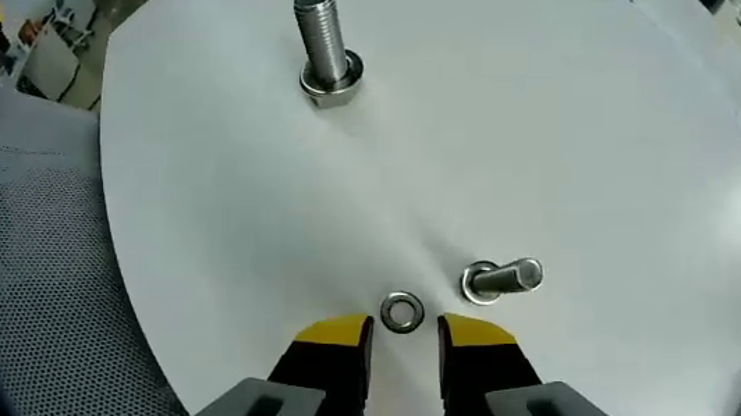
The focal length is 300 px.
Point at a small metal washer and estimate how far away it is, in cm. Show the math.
Location: (396, 298)
Endpoints: (380, 312), (424, 312)
Apparent size = 424 - 380 = 44 px
True size ≈ 2.0 cm
Distance from the camera = focal length · true size / apparent size = 300 · 2.0 / 44 = 13.6 cm
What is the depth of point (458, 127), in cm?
16.1
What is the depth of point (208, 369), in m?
0.11
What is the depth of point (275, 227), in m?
0.14
